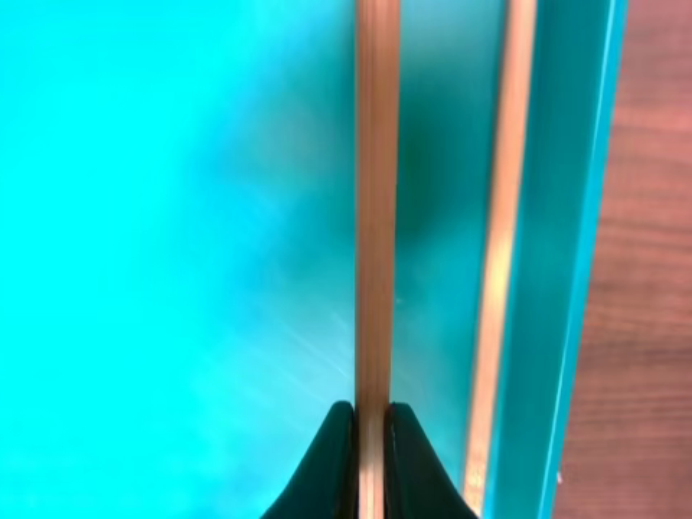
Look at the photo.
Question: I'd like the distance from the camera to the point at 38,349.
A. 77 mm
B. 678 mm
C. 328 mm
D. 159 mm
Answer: D. 159 mm

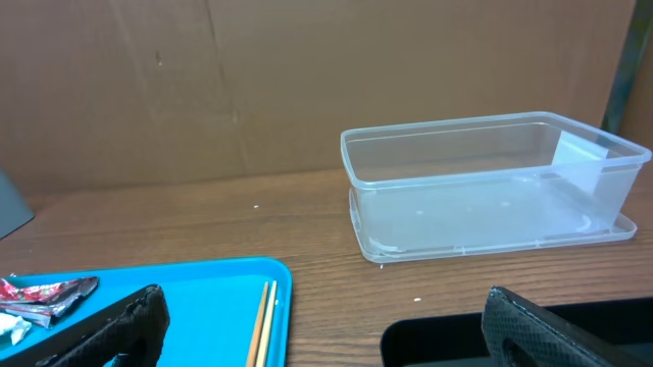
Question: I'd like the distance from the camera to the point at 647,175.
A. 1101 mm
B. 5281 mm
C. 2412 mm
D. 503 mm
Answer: D. 503 mm

